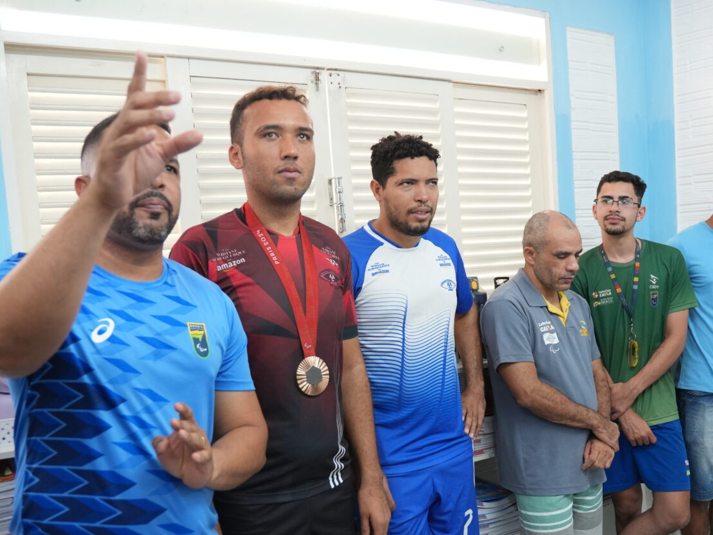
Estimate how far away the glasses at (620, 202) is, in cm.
258.3
